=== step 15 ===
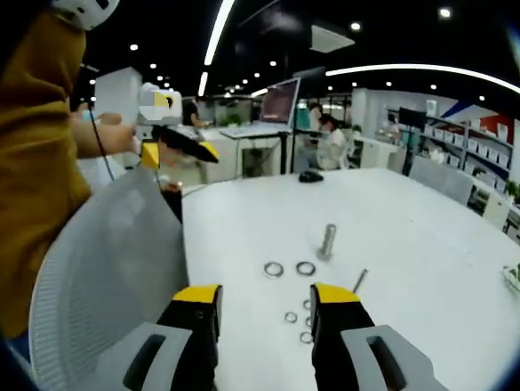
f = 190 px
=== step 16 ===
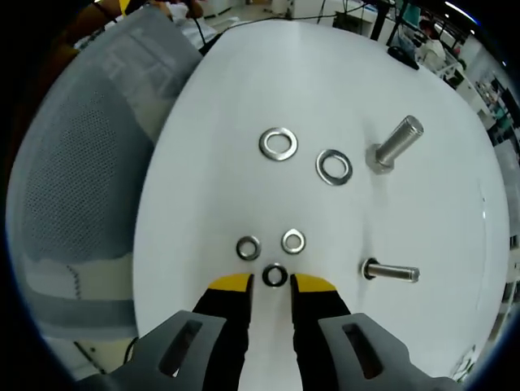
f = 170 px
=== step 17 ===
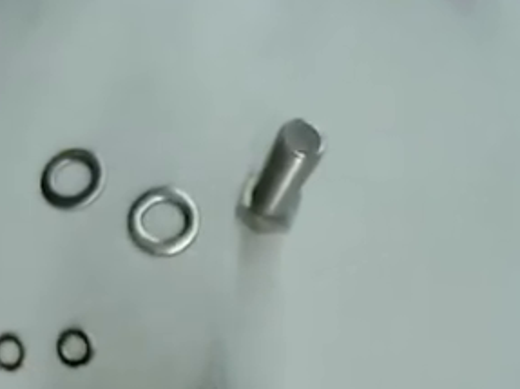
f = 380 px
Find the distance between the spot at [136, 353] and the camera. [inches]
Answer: about 6.1 inches
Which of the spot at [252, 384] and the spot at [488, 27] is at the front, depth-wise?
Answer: the spot at [252, 384]
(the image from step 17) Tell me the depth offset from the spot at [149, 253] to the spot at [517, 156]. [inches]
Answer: about 3.7 inches
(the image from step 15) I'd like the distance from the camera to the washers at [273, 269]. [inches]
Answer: about 11.1 inches
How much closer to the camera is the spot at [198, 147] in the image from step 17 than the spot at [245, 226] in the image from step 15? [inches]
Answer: 7.4 inches
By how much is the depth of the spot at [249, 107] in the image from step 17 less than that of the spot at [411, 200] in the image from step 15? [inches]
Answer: 11.1 inches
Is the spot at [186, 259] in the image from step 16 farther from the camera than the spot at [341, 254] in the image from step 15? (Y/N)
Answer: N
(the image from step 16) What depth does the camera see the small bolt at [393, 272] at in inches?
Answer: about 3.3 inches
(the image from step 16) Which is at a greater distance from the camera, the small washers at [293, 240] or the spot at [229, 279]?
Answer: the small washers at [293, 240]
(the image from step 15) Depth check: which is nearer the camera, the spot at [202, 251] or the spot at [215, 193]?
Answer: the spot at [202, 251]
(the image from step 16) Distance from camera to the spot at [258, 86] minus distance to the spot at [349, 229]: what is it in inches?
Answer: about 1.9 inches
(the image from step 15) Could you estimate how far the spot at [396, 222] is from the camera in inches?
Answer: about 15.3 inches
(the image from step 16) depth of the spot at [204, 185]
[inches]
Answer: about 5.7 inches
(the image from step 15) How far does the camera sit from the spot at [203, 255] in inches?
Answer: about 12.2 inches
